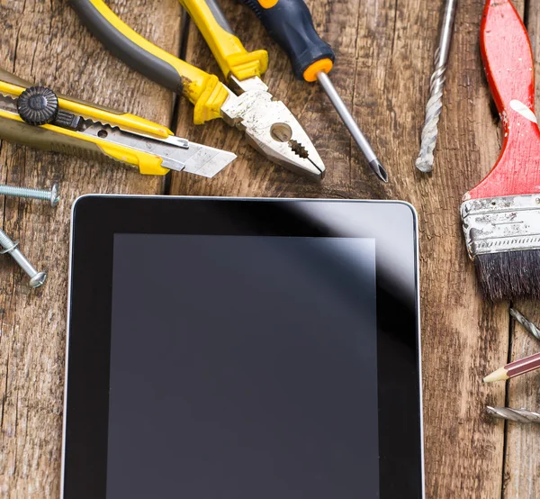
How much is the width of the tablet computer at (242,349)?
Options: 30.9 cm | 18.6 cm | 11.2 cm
18.6 cm
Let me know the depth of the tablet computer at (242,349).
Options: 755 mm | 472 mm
472 mm
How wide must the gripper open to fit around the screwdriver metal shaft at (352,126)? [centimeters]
0.5 cm
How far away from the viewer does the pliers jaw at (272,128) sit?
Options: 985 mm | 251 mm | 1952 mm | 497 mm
497 mm
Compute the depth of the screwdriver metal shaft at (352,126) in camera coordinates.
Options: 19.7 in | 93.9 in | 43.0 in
19.7 in
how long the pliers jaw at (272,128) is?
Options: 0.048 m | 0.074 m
0.074 m
